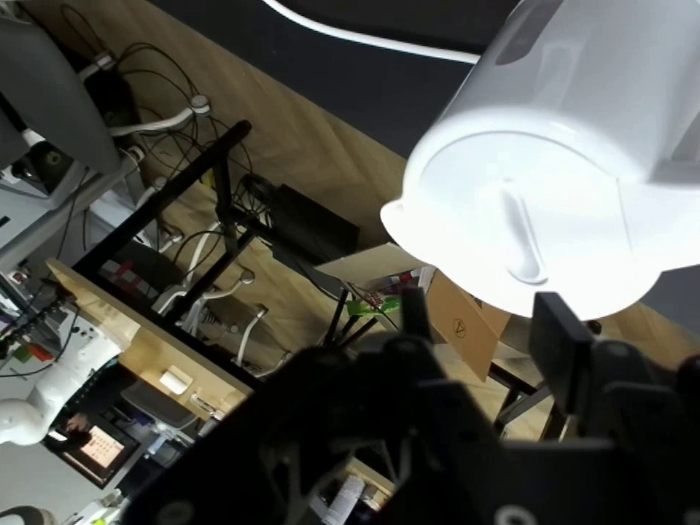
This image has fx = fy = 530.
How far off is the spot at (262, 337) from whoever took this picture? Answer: 11.9ft
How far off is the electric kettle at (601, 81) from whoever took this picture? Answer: 0.7ft
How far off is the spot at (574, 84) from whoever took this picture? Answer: 0.7ft
